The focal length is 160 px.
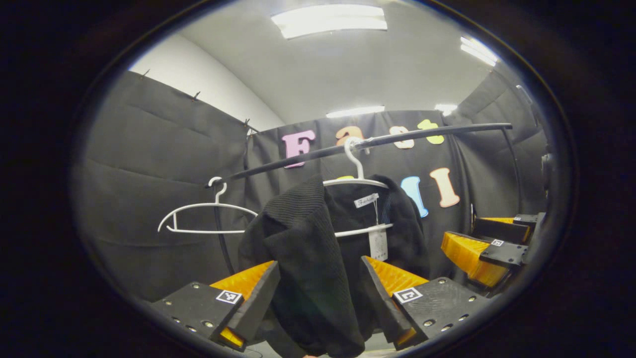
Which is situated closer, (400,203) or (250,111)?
(400,203)

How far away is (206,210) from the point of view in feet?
2.781

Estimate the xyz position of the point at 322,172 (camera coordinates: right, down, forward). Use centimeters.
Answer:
(3.3, -7.1, 117.3)

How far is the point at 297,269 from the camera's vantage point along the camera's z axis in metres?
0.188

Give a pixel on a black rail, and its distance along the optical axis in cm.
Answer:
(407, 137), 28.9 cm

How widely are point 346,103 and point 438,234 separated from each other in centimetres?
279.3

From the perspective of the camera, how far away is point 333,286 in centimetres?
17.1

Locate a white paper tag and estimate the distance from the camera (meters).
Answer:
(378, 243), 0.290 meters

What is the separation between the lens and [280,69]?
5.706ft

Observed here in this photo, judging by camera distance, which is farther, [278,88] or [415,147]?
[278,88]

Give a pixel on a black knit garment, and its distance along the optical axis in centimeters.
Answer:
(303, 233), 20.2 centimeters

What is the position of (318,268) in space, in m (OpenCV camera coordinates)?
(0.001, 0.133, 0.186)

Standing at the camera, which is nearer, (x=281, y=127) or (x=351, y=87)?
(x=281, y=127)

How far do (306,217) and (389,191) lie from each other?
0.203 meters

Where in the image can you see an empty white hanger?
[203,219]

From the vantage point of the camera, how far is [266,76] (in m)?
1.846

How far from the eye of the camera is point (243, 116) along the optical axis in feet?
5.959

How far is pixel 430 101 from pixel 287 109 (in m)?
2.856

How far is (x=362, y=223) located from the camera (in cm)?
29.3

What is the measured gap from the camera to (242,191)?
3.947 ft

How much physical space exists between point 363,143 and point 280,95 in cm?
269.3
